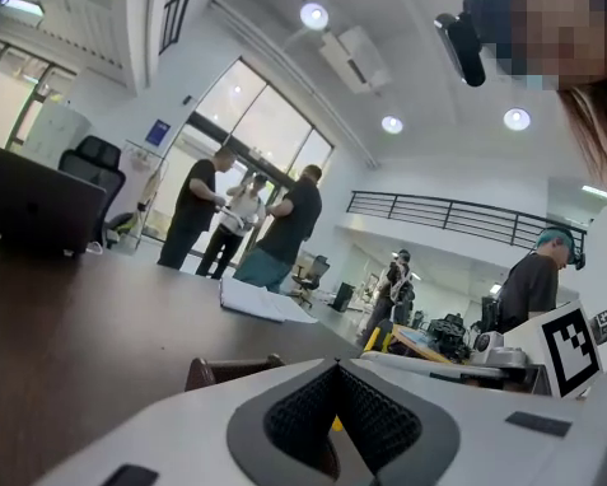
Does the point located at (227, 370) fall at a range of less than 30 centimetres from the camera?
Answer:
Yes.
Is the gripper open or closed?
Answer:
The gripper is closed, with its fingertips together.
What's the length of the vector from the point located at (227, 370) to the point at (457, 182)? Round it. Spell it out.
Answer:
Five hundred thirty-six centimetres.
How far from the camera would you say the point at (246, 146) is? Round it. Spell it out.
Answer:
Four hundred twelve centimetres.
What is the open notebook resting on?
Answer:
The dark table
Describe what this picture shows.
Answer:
A tilted wide-angle view past a gripper shows a dark table with a laptop and an open notebook, and several people standing in a bright, high-ceilinged room with large windows and a railed upper level.
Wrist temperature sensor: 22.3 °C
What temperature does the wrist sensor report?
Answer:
The wrist sensor reports 22.3 °C.
